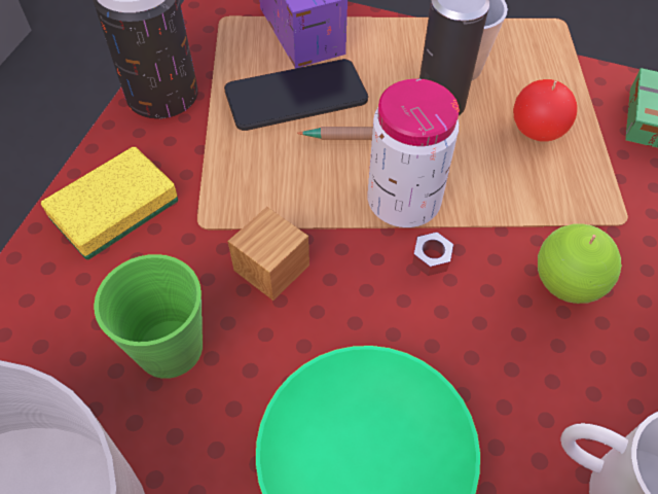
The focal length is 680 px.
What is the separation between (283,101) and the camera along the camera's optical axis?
2.340ft

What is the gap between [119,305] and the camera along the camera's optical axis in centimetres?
52.9

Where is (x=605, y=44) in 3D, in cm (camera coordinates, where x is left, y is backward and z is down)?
(-76.8, -186.8, -56.2)

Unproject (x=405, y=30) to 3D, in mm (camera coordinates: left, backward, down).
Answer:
(-89, -790, -251)

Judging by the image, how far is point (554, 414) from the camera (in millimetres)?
538

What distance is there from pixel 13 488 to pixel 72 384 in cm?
8.4

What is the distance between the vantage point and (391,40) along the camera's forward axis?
780mm

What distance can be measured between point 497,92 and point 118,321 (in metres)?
0.459

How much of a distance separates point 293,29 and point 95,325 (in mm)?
354

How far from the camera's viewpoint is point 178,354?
0.516 metres

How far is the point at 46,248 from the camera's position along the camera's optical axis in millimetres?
624

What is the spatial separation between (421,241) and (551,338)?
0.140 metres

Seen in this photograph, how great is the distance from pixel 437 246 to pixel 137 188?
10.92 inches

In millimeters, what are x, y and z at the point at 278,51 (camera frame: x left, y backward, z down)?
(57, -767, -218)

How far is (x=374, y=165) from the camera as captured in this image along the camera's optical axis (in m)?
0.589

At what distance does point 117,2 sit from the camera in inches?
23.32

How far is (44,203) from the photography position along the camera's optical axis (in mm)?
619
